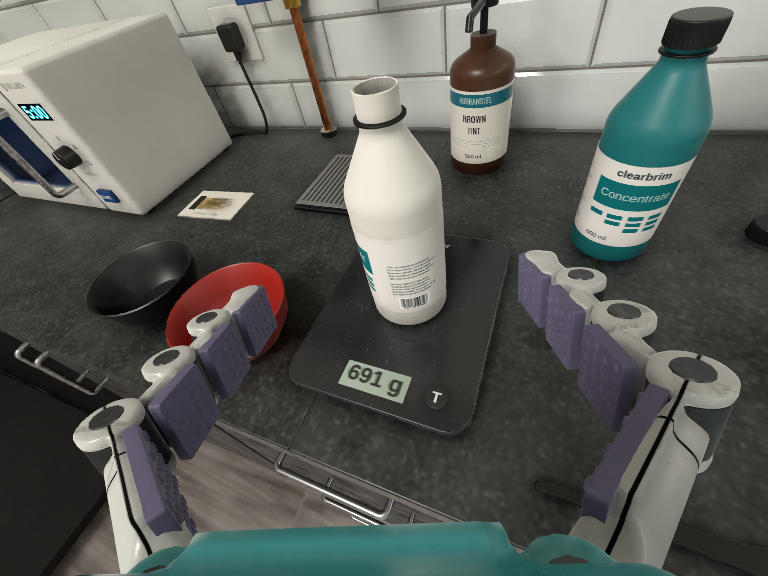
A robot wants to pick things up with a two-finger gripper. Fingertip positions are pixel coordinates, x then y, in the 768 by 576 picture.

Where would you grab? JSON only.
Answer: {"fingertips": [[330, 154], [438, 132]]}

